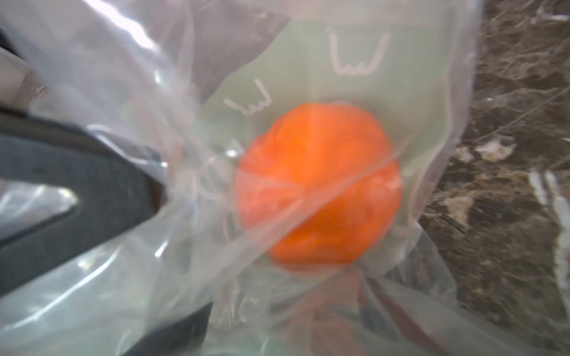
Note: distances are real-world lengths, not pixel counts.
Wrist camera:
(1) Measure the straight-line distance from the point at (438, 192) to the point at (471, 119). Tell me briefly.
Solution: About 4.5 cm apart.
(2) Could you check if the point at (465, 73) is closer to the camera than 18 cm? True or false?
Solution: true
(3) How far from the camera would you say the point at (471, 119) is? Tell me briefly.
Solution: Looks like 11.5 cm.
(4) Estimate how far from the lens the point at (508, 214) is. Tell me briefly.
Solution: It's about 9.8 cm away.
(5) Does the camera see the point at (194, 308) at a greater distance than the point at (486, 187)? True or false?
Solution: false
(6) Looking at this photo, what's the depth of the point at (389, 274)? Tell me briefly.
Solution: The point at (389, 274) sits about 10.8 cm away.
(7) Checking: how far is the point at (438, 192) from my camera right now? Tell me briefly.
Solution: Depth: 11.1 cm.
